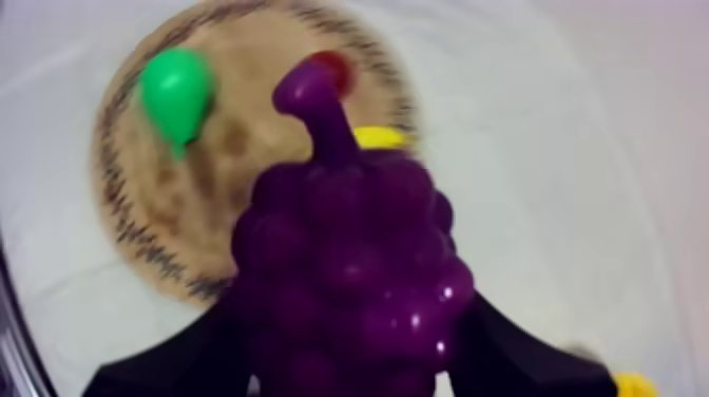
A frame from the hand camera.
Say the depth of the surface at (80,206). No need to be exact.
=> approximately 0.31 m
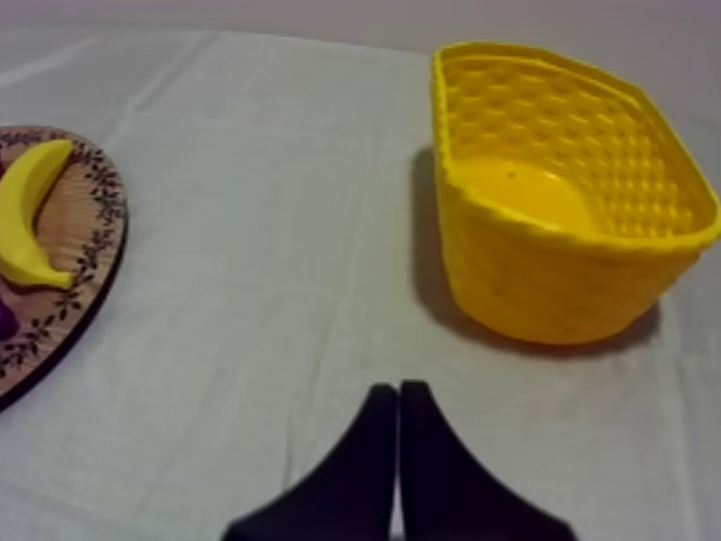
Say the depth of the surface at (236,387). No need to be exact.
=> approximately 0.29 m
